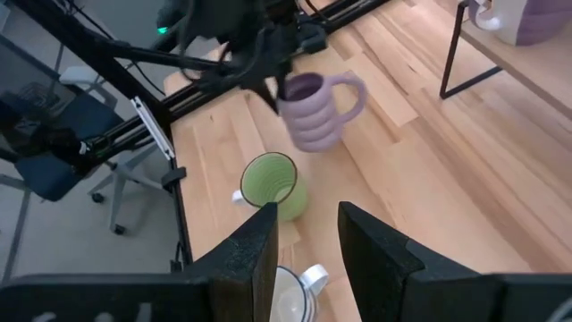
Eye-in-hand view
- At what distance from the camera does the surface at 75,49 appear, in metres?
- around 0.521 m
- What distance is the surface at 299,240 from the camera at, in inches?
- around 18.3 in
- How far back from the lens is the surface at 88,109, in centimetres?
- around 150.3 cm
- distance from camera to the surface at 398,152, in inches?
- around 18.9 in
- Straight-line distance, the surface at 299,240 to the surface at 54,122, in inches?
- around 66.6 in
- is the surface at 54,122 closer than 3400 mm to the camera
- yes
